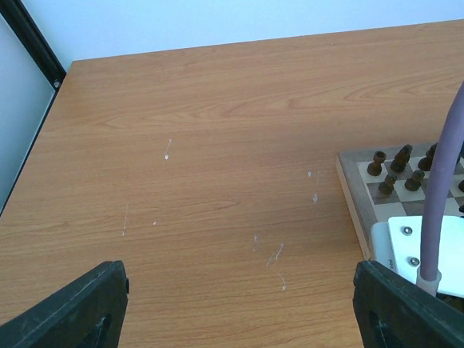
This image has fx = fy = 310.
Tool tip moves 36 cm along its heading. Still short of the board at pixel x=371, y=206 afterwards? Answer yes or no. No
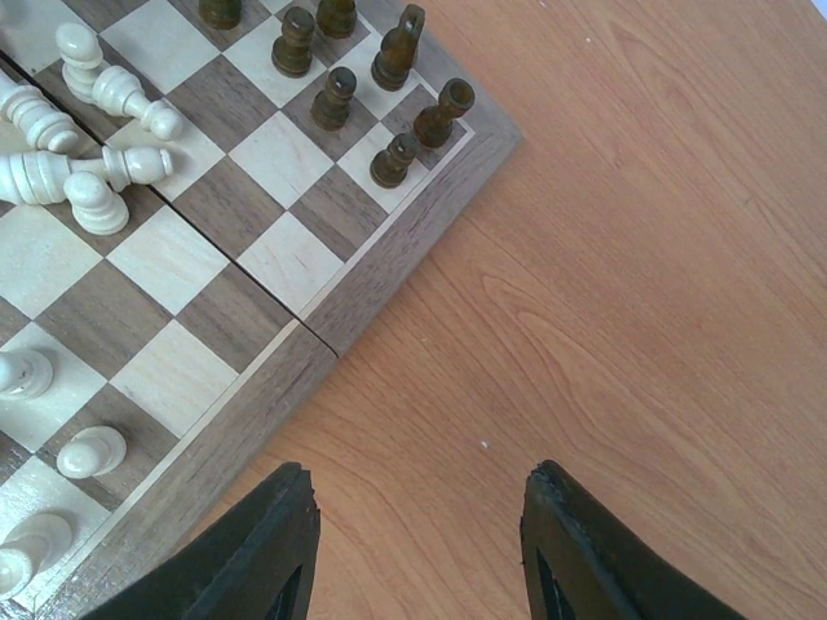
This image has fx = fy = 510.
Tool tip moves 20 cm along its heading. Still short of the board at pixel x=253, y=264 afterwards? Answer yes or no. No
